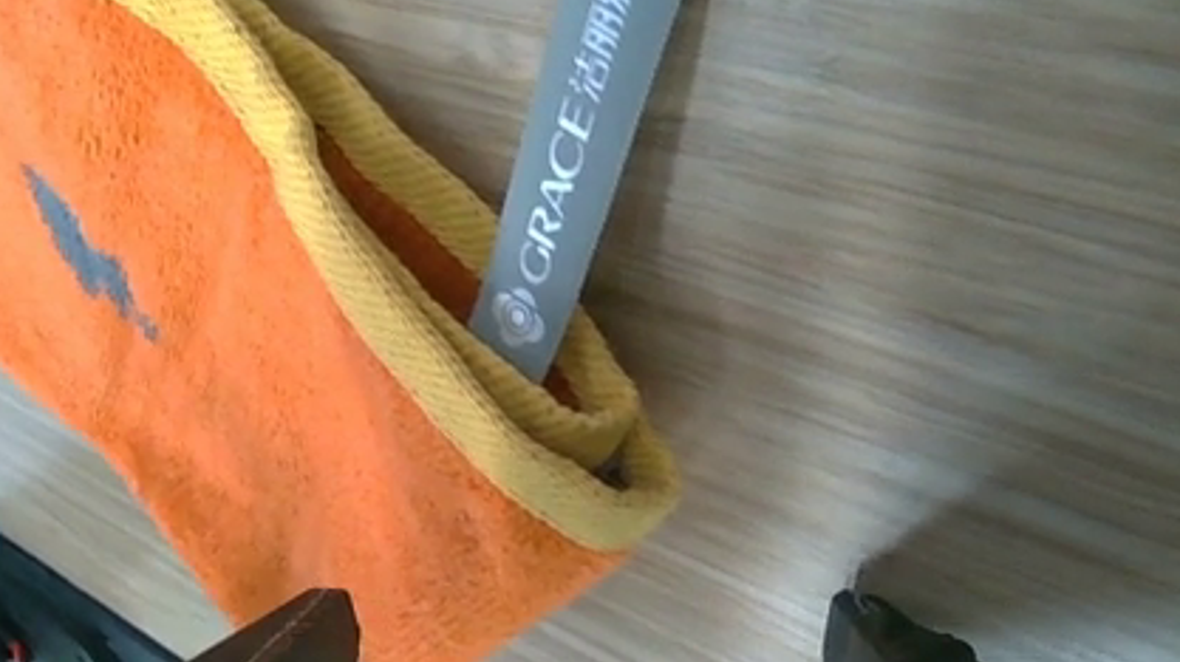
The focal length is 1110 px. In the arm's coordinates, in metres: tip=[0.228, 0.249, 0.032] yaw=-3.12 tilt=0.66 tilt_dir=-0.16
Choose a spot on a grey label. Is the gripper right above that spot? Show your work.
Grey label: at (590, 108)
Going straight down, the gripper lands at: (672, 522)
Error right in the image ≈ -0.010 m
Error up in the image ≈ 0.063 m
Image right, in the arm's axes = (cos(yaw), sin(yaw)) = (cos(-3.12), sin(-3.12)) = (-1.000, -0.022)
Image up, in the arm's axes = (-sin(yaw), cos(yaw)) = (0.022, -1.000)
Move = error right * image right + error up * image up = -0.010 * (-1.000, -0.022) + 0.063 * (0.022, -1.000) = (0.011, -0.063) m
Target = tip + move = (0.228, 0.249) + (0.011, -0.063) = (0.239, 0.186) m
Length of the move = sqrt(0.011^2 + (-0.063)^2) = 0.064 m
Lined up (within 0.02 m)? 0.064 >= 0.02, so no
